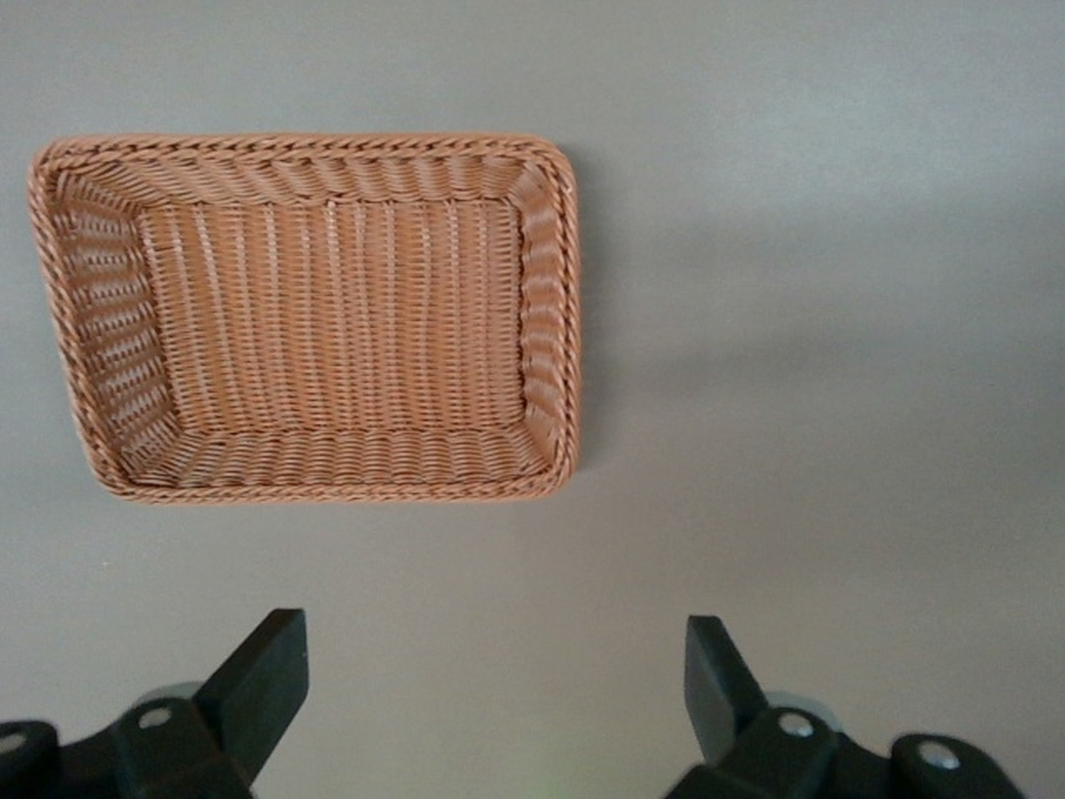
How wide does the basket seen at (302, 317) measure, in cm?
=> It measures about 34.4 centimeters.
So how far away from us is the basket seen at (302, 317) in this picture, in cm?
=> The camera is 48.2 centimeters from the basket seen at (302, 317).
